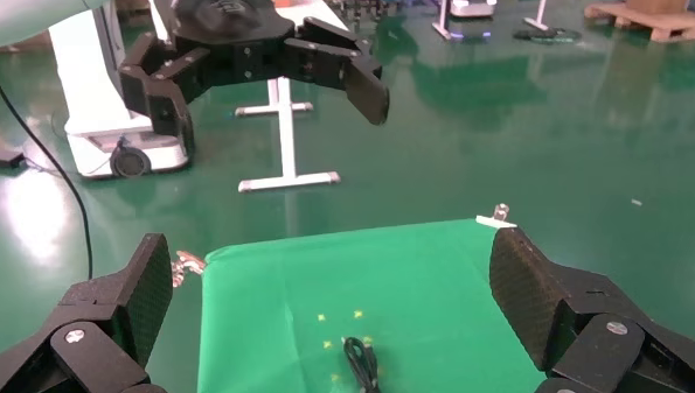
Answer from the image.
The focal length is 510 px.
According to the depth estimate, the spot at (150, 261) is 124 mm from the camera.
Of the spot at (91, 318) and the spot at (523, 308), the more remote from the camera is the spot at (523, 308).
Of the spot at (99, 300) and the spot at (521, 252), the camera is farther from the spot at (521, 252).
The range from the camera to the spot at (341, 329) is 785 mm.
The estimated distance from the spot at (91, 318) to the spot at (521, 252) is 105 mm.
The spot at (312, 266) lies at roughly 913 mm from the camera.
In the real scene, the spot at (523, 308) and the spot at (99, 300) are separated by 103 mm, point to point.
